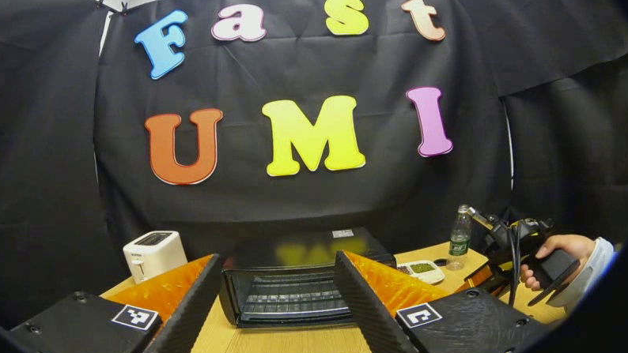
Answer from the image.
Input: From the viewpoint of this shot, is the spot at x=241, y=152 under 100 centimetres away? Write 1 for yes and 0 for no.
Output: 1
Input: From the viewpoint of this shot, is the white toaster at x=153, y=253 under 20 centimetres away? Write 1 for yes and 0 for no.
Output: 0
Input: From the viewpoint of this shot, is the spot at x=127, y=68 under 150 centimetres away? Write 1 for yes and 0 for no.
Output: 1
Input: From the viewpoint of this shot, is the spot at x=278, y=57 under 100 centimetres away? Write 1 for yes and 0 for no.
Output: 1
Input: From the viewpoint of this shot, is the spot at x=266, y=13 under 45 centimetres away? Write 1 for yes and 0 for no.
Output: 0
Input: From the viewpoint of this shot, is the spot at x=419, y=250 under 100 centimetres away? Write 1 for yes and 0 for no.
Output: 1
